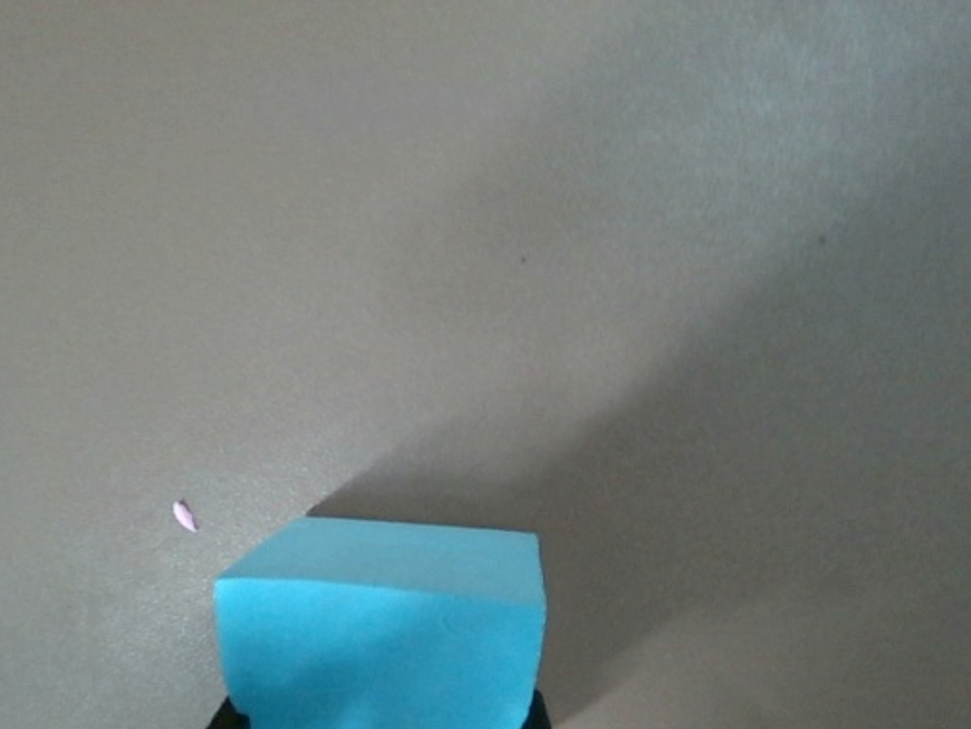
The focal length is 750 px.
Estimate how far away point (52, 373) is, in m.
0.199
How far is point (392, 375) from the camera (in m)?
0.191
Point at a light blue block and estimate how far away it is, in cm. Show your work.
Pixel: (380, 641)
Edge pixels: (230, 695), (523, 717)
Apparent size = √((523 - 230)² + (717 - 695)²) = 294 px
Real size ≈ 5.6 cm
Distance from the camera = focal length × real size / apparent size = 750 × 5.6 / 294 = 14.3 cm
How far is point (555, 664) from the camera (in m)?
0.195
